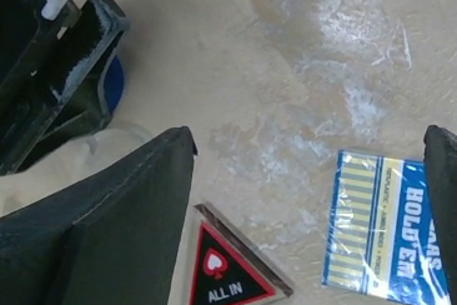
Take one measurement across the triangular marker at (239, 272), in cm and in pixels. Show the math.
Physical size ≈ 5.2 cm
Opposite edges: (191, 266), (284, 278)
Apparent size = √((284 - 191)² + (278 - 266)²) = 94 px
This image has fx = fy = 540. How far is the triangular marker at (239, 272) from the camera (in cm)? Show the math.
Distance = focal length · physical size / apparent size = 540 · 5.2 / 94 = 29.9 cm
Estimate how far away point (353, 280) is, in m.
0.25
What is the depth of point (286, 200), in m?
0.29
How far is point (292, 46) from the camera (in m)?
0.30
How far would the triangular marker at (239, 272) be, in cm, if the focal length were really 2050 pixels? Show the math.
Distance = focal length · physical size / apparent size = 2050 · 5.2 / 94 = 113.4 cm
